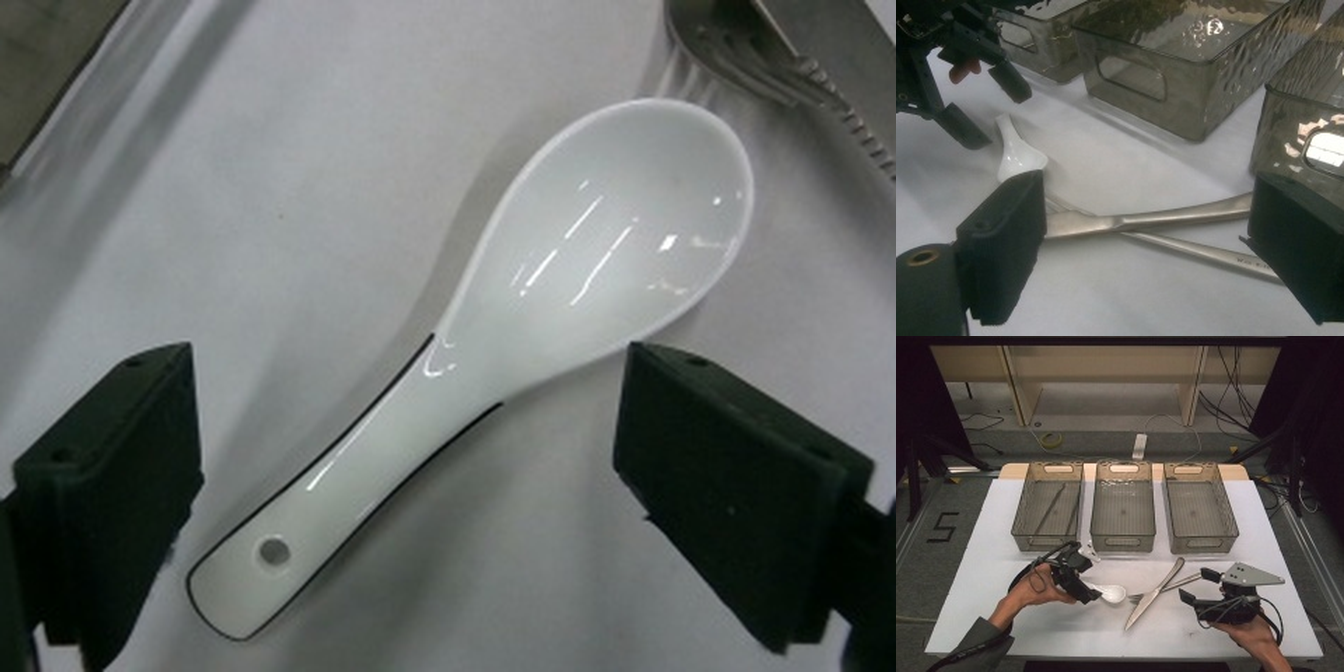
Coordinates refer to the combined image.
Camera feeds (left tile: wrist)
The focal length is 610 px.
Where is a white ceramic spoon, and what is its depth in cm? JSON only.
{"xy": [553, 306], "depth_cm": 12.3}
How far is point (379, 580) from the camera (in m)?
0.120
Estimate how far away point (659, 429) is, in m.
0.086
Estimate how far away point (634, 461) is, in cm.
9.3
